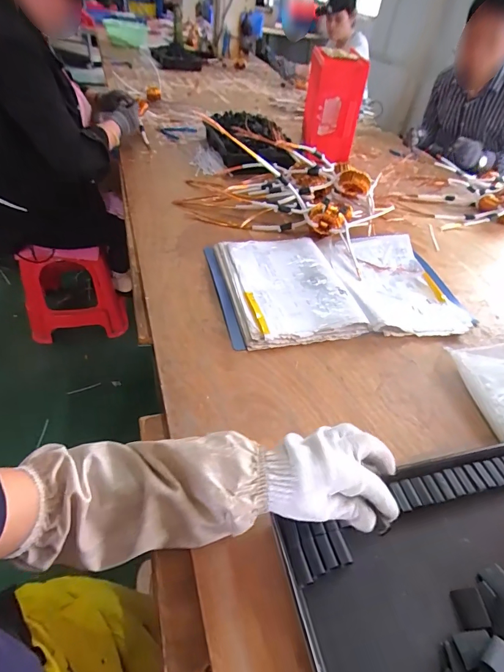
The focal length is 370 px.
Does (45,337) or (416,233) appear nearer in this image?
(416,233)

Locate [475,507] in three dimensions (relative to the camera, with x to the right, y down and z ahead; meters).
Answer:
(0.267, 0.205, 0.444)

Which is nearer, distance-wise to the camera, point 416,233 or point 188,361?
point 188,361

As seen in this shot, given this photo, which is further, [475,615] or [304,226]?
[304,226]

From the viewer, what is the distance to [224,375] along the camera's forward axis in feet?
1.806

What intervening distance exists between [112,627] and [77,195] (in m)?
1.093

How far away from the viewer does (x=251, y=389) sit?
53.8 cm

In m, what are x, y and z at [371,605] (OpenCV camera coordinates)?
(0.117, 0.263, 0.367)

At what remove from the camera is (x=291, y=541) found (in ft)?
1.259

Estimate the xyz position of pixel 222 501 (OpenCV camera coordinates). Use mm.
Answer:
(-26, 146, 329)

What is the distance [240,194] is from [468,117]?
1.111 m

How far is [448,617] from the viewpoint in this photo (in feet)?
1.193

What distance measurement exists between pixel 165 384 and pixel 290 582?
0.285 meters

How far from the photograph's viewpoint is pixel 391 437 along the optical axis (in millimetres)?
513

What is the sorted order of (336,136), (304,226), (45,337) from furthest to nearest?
(45,337)
(336,136)
(304,226)

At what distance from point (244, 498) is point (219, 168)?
1.002 metres

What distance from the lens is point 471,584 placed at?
0.383 metres

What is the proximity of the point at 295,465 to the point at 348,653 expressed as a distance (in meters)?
0.171

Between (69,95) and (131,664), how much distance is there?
1.176m

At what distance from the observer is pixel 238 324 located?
0.620 metres

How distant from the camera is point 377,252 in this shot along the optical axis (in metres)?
0.832

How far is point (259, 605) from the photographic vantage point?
355 mm

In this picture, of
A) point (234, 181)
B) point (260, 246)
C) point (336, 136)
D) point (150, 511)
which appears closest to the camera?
point (150, 511)
